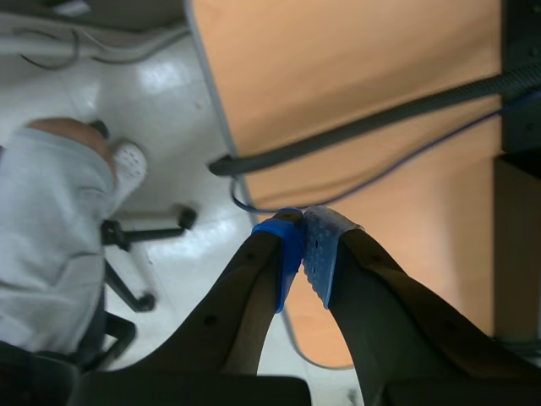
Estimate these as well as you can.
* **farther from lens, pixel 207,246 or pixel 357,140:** Pixel 207,246.
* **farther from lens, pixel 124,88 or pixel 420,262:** Pixel 124,88.
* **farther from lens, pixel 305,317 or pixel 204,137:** Pixel 204,137.
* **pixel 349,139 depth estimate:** 0.281 m.
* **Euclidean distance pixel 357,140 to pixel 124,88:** 0.907 m.
